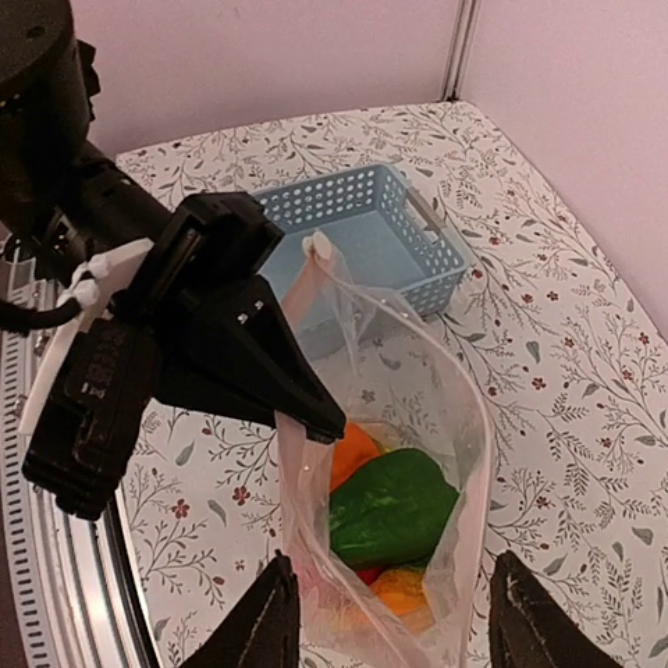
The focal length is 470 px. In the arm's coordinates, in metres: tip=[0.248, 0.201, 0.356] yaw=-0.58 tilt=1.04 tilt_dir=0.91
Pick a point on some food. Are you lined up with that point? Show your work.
Food: at (391, 508)
Going straight down, the gripper lands at: (341, 605)
Gap right in the picture ≈ 0.028 m
Gap up in the picture ≈ 0.060 m
Picture right, in the arm's axes = (cos(yaw), sin(yaw)) = (cos(-0.58), sin(-0.58)) = (0.836, -0.548)
Picture up, in the arm's axes = (-sin(yaw), cos(yaw)) = (0.548, 0.836)
Move = gap right · picture right + gap up · picture up = 0.028 · (0.836, -0.548) + 0.060 · (0.548, 0.836) = (0.056, 0.035) m
Goal = tip + move = (0.248, 0.201) + (0.056, 0.035) = (0.304, 0.236) m
Length of the move = √(0.056² + 0.035²) = 0.066 m
Lined up (within 0.02 m)? 0.066 ≥ 0.02, so no
